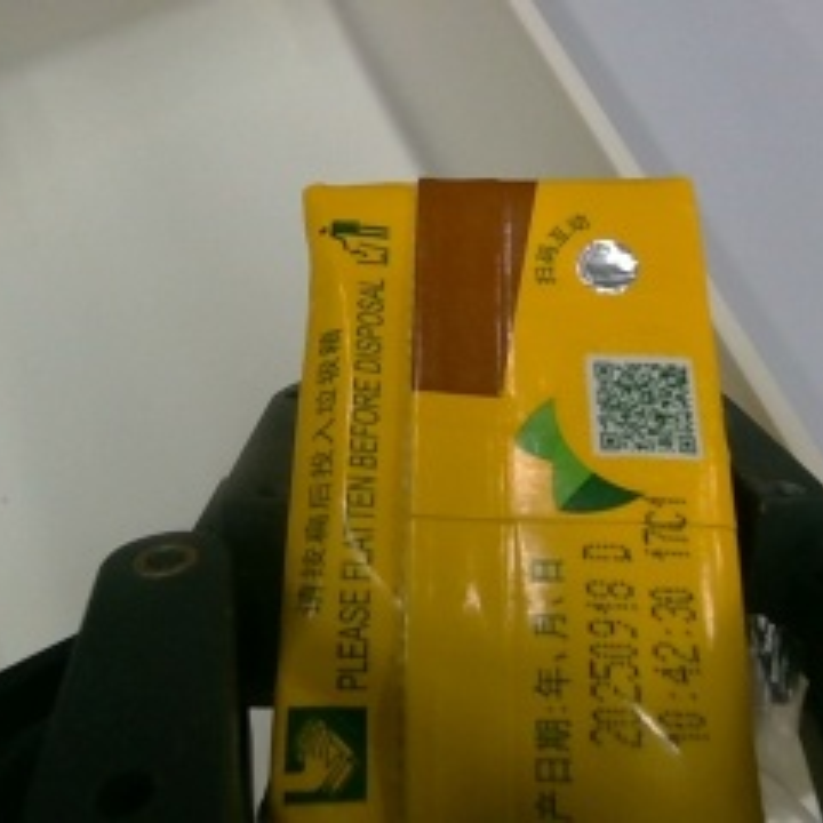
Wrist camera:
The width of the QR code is 1 centimetre.
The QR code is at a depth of 8 centimetres.
